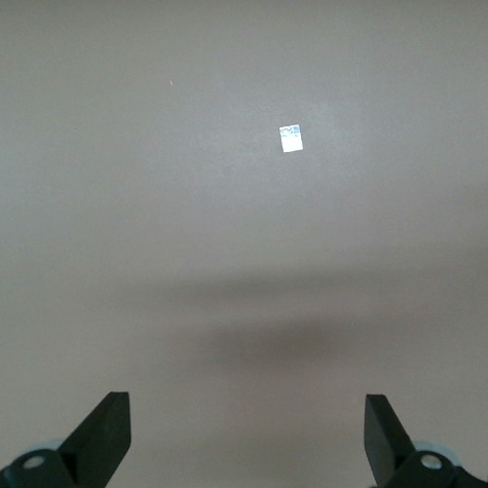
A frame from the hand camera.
| distance, fingertips to the small pale sticker at <292, 138> (cm) | 38 |
